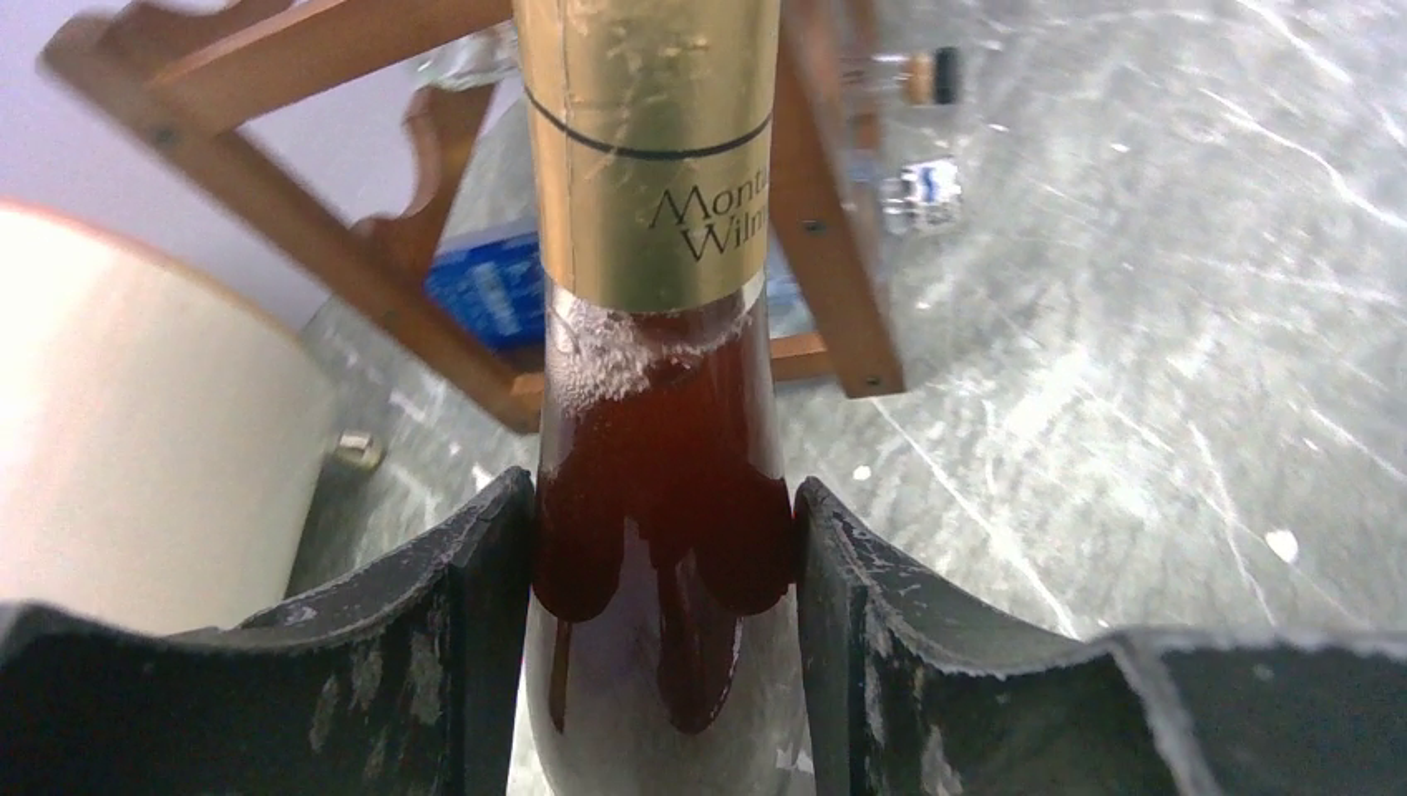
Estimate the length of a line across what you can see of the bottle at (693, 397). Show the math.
Actual size ≈ 3.6 cm
Opposite edges: (545, 399), (773, 396)
Apparent size = √((773 - 545)² + (399 - 396)²) = 228 px
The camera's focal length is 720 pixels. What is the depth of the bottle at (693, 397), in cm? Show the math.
Depth = focal length · actual size / apparent size = 720 · 3.6 / 228 = 11.4 cm
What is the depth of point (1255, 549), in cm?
26.1
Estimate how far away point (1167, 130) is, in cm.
36.6
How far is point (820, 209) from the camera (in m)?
0.253
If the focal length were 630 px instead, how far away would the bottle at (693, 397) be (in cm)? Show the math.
Depth = focal length · actual size / apparent size = 630 · 3.6 / 228 = 9.9 cm
